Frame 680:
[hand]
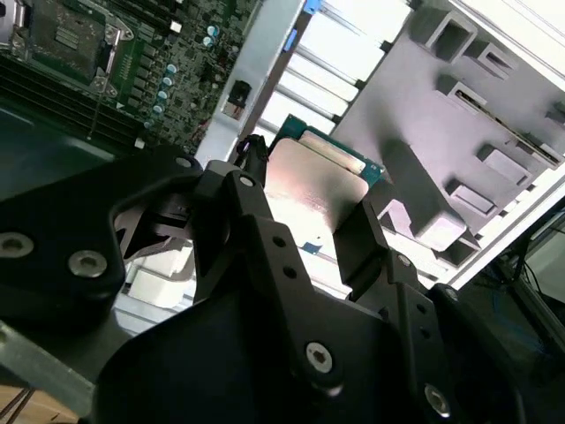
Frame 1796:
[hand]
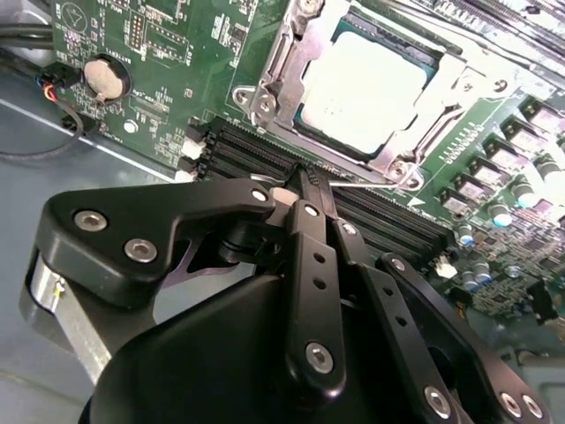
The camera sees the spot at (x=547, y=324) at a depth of 7 inches.
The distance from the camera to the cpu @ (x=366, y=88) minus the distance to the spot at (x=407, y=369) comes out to 3 inches.
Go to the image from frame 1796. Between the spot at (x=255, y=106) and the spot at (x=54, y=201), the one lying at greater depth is the spot at (x=255, y=106).
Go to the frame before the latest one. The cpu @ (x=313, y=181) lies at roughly 6 inches from the camera.
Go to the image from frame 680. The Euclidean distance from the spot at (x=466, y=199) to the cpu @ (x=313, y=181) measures 12 inches.
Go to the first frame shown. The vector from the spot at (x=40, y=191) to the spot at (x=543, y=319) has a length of 52 inches.
